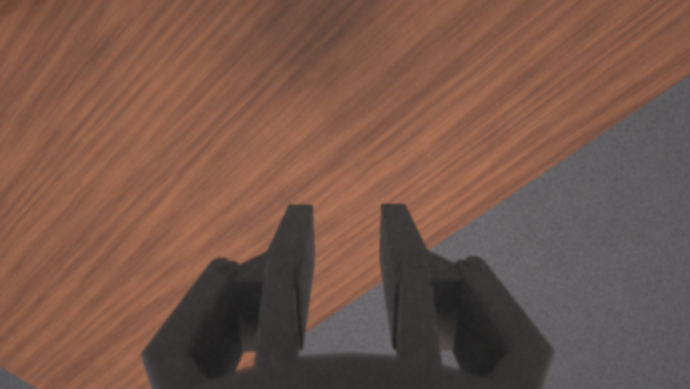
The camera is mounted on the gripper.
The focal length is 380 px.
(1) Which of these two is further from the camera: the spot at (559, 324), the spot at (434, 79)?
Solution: the spot at (559, 324)
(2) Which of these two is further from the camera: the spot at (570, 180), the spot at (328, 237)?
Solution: the spot at (570, 180)
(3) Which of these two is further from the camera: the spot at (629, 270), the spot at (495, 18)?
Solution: the spot at (629, 270)
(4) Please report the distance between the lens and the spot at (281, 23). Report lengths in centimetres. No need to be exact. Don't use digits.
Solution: twenty-two centimetres
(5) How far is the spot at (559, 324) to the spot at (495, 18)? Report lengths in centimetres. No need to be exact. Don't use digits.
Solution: one hundred fifty-four centimetres
